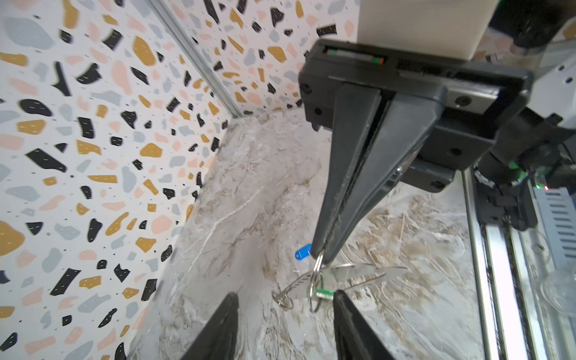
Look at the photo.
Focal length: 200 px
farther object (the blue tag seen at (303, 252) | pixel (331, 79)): the blue tag seen at (303, 252)
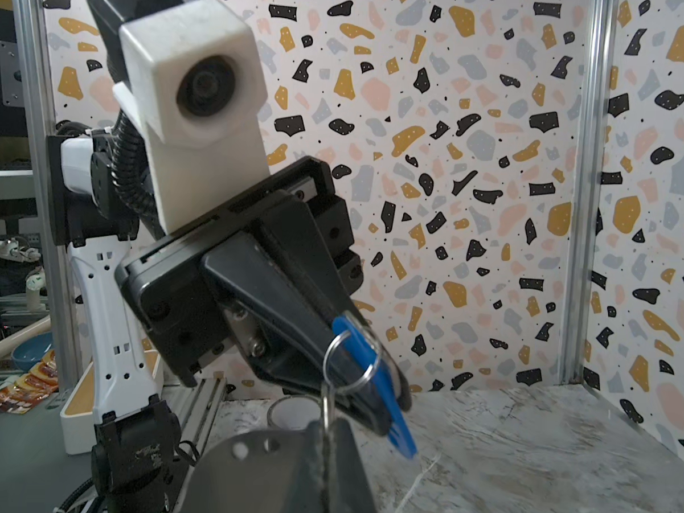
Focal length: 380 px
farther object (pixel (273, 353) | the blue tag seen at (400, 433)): pixel (273, 353)
